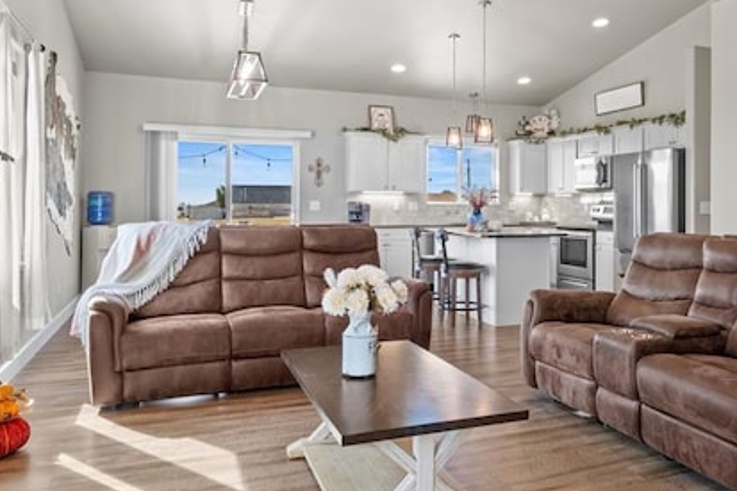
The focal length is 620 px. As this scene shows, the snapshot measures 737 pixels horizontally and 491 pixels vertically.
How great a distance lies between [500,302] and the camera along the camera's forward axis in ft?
19.4

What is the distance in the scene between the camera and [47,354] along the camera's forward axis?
5097 mm

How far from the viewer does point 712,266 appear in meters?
3.30

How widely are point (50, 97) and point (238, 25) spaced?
2.22m

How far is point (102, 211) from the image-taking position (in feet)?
24.7

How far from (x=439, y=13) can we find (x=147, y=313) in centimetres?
434

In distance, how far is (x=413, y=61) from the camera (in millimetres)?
7725

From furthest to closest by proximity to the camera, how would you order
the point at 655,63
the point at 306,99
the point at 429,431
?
1. the point at 306,99
2. the point at 655,63
3. the point at 429,431

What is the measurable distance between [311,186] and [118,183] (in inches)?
93.0

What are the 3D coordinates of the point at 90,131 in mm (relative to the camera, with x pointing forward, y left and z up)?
(7785, 3319, 1391)

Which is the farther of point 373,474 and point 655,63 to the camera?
point 655,63

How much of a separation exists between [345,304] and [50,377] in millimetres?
2780

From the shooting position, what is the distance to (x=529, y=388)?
154 inches

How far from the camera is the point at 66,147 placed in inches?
244

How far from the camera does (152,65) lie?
7653 mm

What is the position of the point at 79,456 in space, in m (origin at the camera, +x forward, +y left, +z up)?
(3.07, 1.31, -0.96)

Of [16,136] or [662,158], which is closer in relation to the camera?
[16,136]

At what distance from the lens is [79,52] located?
721cm

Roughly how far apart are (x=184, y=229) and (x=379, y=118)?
483cm

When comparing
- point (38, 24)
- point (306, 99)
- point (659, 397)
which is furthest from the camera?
point (306, 99)

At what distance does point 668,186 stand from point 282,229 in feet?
13.7

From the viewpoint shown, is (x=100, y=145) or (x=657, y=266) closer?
(x=657, y=266)

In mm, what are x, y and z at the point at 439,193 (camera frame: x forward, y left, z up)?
(9120, -1073, 775)
